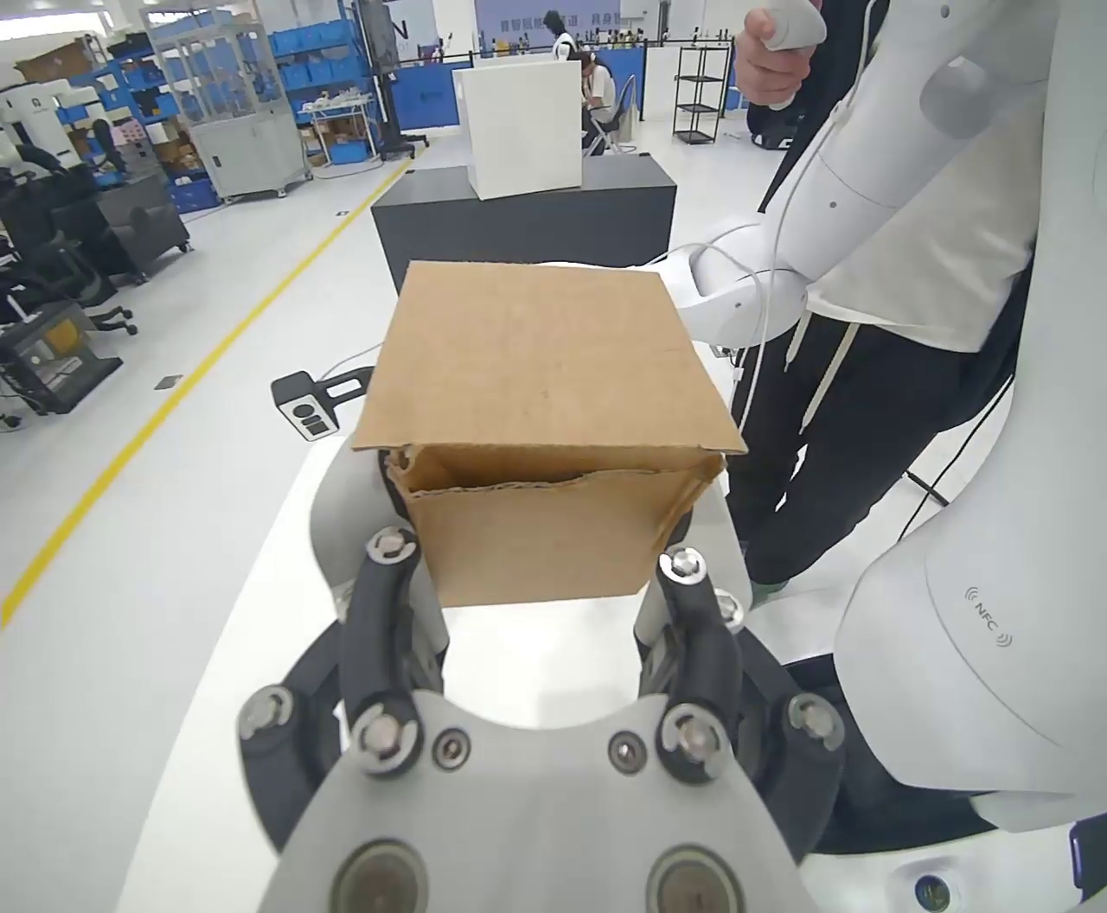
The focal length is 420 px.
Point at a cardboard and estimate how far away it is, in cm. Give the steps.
Location: (551, 417)
Edge pixels: (355, 431), (741, 441)
Span in pixels = √((741 - 355)² + (441 - 431)²) = 386 px
Actual span ≈ 8.7 cm
Distance from the camera = focal length · actual span / span in pixels = 420 · 8.7 / 386 = 9.5 cm
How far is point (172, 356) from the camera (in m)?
2.317
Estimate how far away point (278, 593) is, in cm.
54.5
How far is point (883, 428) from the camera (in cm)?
61.6
